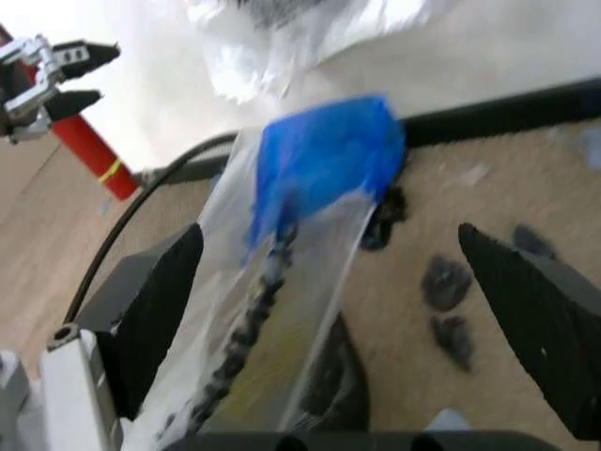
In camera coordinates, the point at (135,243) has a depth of 33.5 inches.
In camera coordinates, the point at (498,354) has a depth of 13.4 inches.
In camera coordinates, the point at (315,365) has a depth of 9.2 inches.
